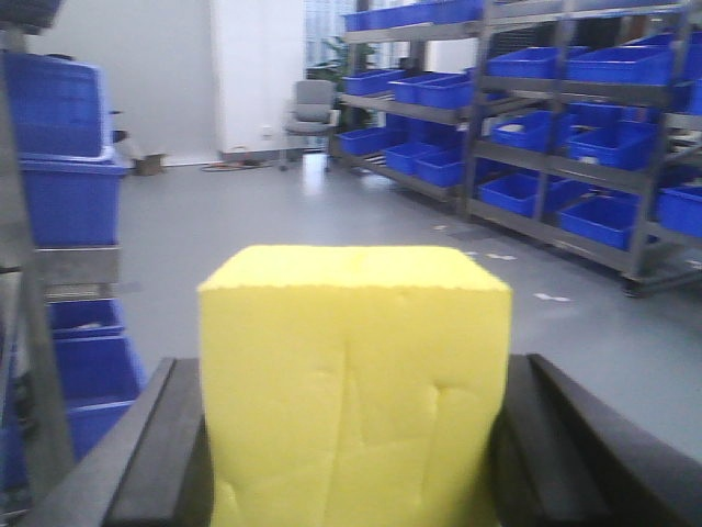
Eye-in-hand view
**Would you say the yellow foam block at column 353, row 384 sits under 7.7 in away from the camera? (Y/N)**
Y

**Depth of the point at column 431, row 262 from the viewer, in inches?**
The camera is 3.8 in from the point at column 431, row 262.

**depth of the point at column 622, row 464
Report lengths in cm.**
Around 7.3 cm.

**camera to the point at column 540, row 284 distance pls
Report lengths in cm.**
Around 249.6 cm.

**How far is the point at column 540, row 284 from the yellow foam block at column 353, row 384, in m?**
It's about 2.568 m.

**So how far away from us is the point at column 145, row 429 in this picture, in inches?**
Looks like 3.4 in.

